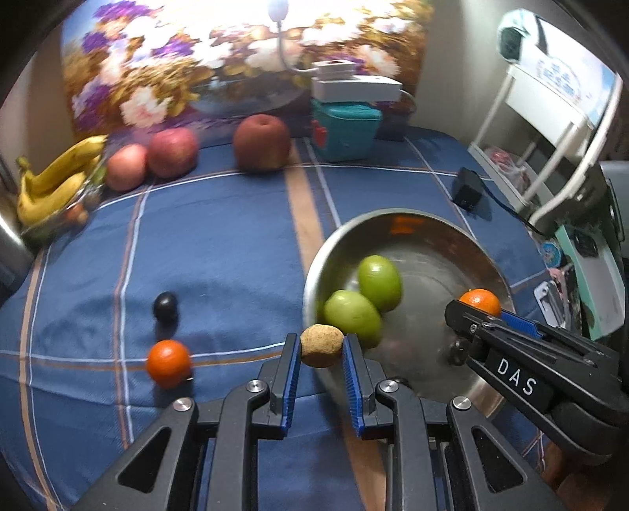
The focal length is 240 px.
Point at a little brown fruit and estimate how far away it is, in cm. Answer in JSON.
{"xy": [320, 345], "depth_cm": 11.3}
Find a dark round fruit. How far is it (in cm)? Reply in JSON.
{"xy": [165, 307], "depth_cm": 16.8}
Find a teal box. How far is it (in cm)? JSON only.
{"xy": [346, 130], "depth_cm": 26.3}
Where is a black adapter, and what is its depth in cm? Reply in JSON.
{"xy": [467, 193], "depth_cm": 28.2}
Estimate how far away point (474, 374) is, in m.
0.19
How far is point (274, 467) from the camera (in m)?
0.14
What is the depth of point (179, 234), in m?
0.22
